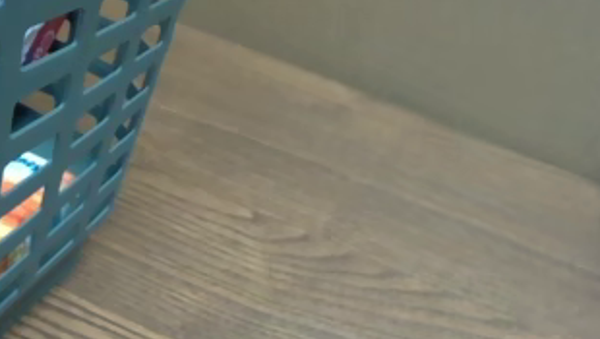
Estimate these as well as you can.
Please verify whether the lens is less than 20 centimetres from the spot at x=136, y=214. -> No.
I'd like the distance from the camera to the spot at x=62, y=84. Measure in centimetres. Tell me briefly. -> The spot at x=62, y=84 sits 21.3 centimetres from the camera.
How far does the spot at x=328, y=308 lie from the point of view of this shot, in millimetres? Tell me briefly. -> Measured from the camera, the spot at x=328, y=308 is 366 millimetres away.
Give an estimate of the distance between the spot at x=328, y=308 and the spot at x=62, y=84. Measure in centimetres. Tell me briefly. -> The estimated distance from the spot at x=62, y=84 to the spot at x=328, y=308 is 21.2 centimetres.
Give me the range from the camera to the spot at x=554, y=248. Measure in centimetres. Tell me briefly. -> The range from the camera to the spot at x=554, y=248 is 49.4 centimetres.
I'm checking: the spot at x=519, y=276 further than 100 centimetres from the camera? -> No.
